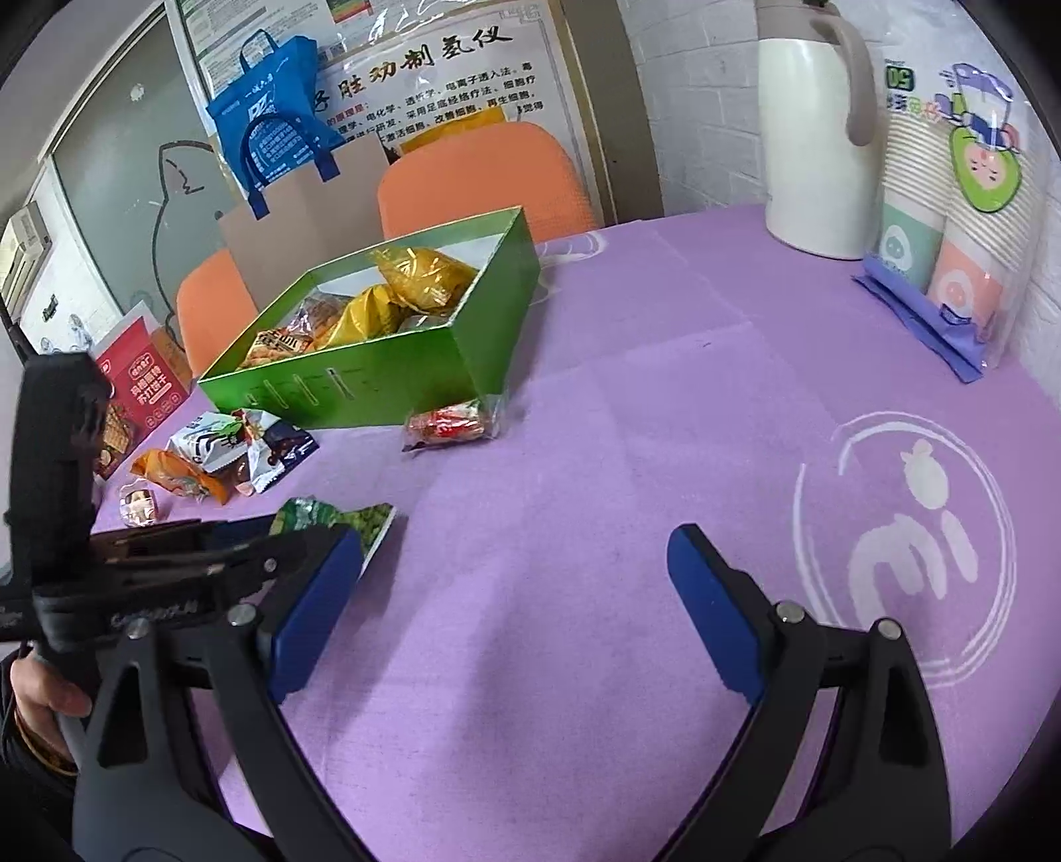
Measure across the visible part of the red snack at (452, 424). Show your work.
Physical span ≈ 5.5 cm
Edge pixels: (403, 436), (493, 416)
Apparent span = √((493 − 403)² + (436 − 416)²) = 92 px
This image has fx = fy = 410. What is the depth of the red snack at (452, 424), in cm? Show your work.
Distance from the camera = focal length × physical span ÷ apparent span = 410 × 5.5 ÷ 92 = 24.5 cm
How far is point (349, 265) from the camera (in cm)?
41.4
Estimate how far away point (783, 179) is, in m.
0.27
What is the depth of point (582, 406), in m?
0.23
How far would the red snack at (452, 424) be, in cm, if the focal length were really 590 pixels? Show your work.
Distance from the camera = focal length × physical span ÷ apparent span = 590 × 5.5 ÷ 92 = 35.3 cm
